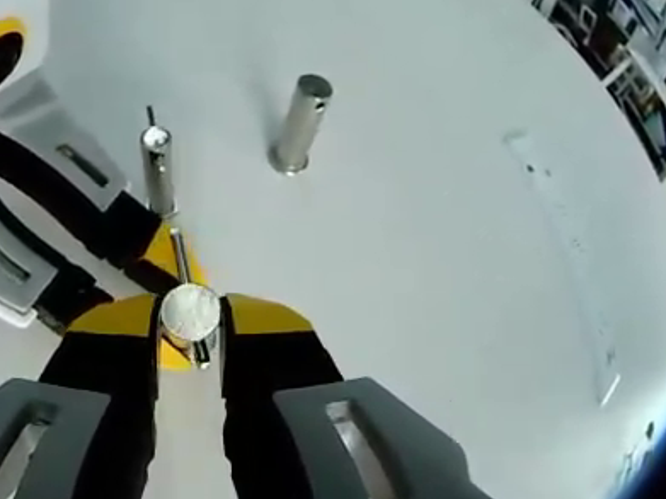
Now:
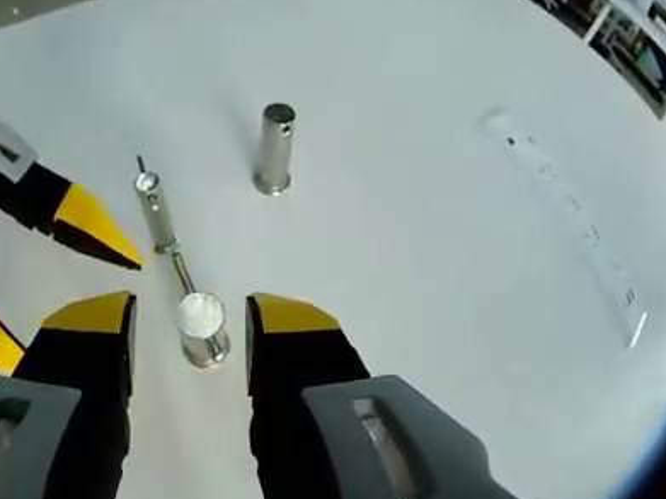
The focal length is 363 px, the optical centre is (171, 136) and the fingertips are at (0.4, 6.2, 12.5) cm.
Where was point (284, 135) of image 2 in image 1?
[316, 111]
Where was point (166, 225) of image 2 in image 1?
[167, 190]
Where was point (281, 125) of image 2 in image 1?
[316, 99]
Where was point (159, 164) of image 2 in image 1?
[172, 121]
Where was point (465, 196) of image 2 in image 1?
[477, 214]
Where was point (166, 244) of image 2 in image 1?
[164, 211]
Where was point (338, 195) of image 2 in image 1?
[355, 186]
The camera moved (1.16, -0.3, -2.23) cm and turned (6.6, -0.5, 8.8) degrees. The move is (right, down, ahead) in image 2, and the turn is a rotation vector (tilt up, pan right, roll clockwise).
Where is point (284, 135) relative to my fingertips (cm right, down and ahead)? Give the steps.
Same point in image 1: (316, 111)
Lens distortion: too large to triangulate
Depth ≈ 20.3 cm
Right of the camera ≈ 6.5 cm
Down from the camera ≈ -0.1 cm
From the fingertips = (right, down, depth) − fingertips = (6.5, -0.1, 20.3) − (0.4, 6.2, 12.5) = (6.1, -6.3, 7.8) cm
Would the fingertips close on that exact spot? no
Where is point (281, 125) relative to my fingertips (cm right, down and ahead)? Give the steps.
Same point in image 1: (316, 99)
Lens distortion: too large to triangulate
Depth ≈ 19.9 cm
Right of the camera ≈ 6.2 cm
Down from the camera ≈ -0.7 cm
From the fingertips = (right, down, depth) − fingertips = (6.2, -0.7, 19.9) − (0.4, 6.2, 12.5) = (5.8, -6.9, 7.4) cm
Would the fingertips close on that exact spot? no
